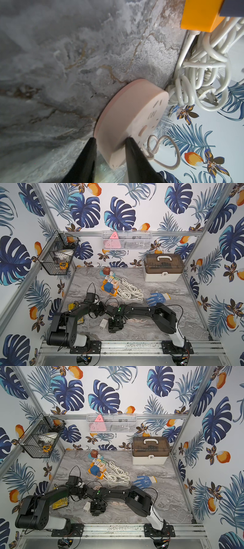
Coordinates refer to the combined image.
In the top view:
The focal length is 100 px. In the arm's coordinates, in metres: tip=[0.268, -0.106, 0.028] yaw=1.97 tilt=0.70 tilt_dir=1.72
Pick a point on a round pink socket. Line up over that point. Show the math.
Round pink socket: at (131, 114)
Where the gripper would land: (111, 144)
Error right in the image ≈ 0.020 m
Error up in the image ≈ 0.027 m
Image right, in the arm's axes = (cos(yaw), sin(yaw)) = (cos(1.97), sin(1.97)) = (-0.389, 0.921)
Image up, in the arm's axes = (-sin(yaw), cos(yaw)) = (-0.921, -0.389)
Move = error right × image right + error up × image up = 0.020 × (-0.389, 0.921) + 0.027 × (-0.921, -0.389) = (-0.033, 0.008) m
Goal = tip + move = (0.268, -0.106) + (-0.033, 0.008) = (0.235, -0.098) m
Length of the move = √((-0.033)² + 0.008²) = 0.034 m
Already lined up (within 0.02 m)? 0.034 ≥ 0.02, so no
